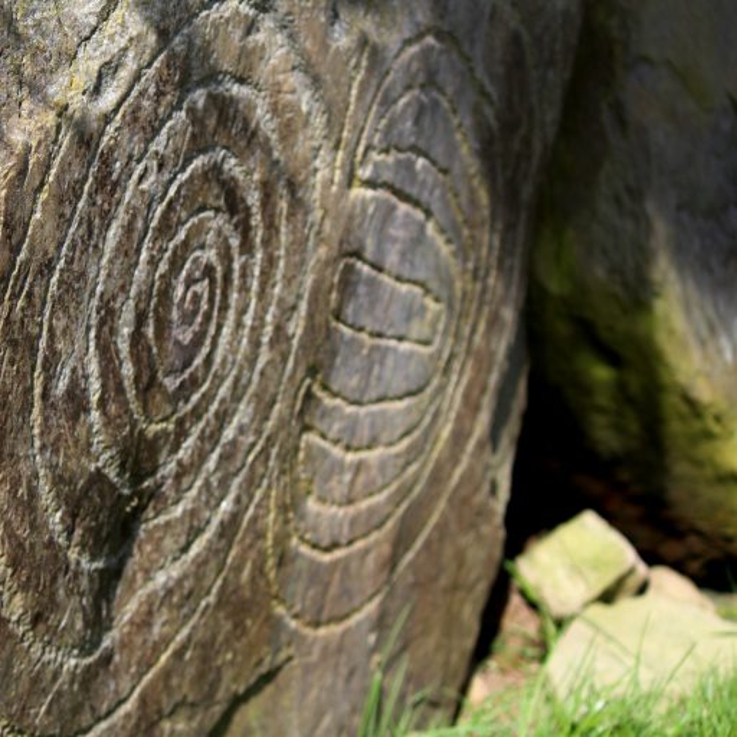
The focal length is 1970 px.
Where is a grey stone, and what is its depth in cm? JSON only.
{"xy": [580, 566], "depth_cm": 245.6}
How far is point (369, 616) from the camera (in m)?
2.009
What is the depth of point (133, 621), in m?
1.697
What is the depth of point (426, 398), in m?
2.065
